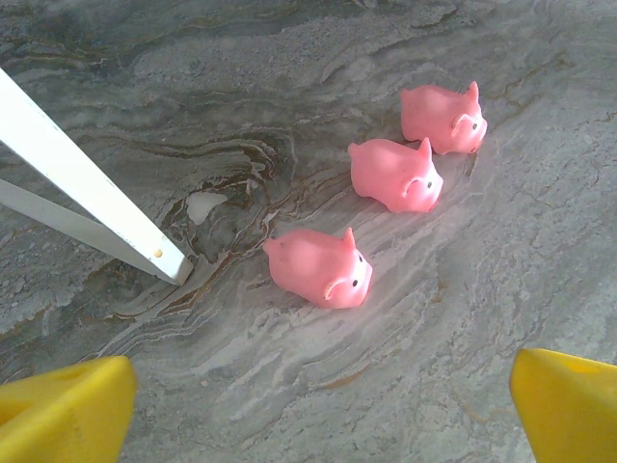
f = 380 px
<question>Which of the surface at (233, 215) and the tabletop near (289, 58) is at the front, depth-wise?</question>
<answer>The closer one is the surface at (233, 215).</answer>
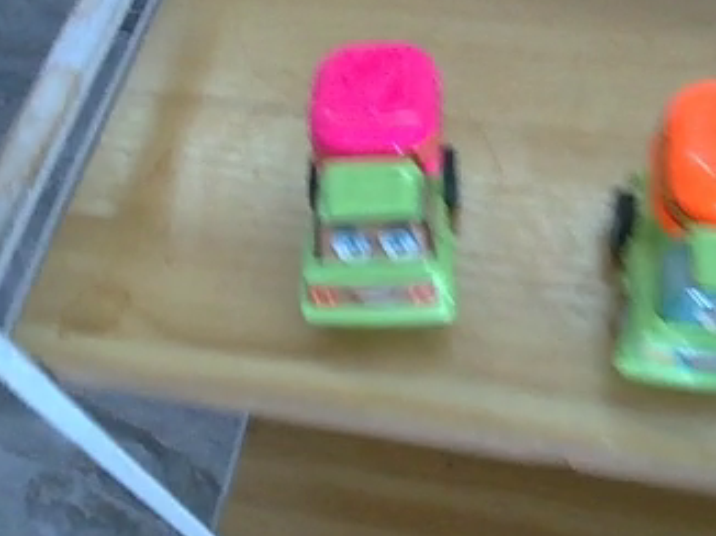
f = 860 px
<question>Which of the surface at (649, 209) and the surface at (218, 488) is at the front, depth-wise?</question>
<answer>The closer one is the surface at (649, 209).</answer>
